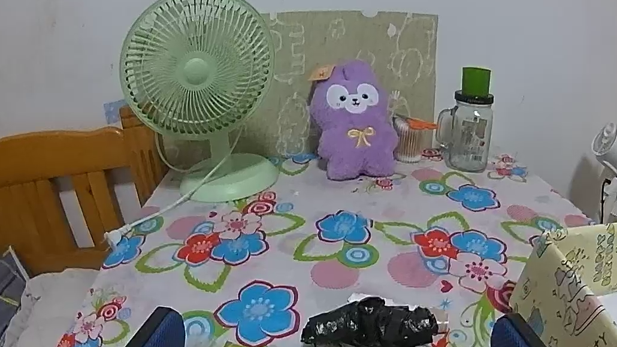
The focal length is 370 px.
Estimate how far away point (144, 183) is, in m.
0.679
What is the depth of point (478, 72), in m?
0.579
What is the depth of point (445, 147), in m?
0.747
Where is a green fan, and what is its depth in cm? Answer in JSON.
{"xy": [197, 55], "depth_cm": 42.2}
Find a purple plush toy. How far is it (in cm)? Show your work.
Pixel: (357, 141)
Edges: (320, 127), (388, 114)
Apparent span = sqrt((388 - 320)^2 + (127 - 114)^2) = 69 px
Physical span: about 12.2 cm
Depth = focal length * physical span / apparent span = 370 * 12.2 / 69 = 65.4 cm
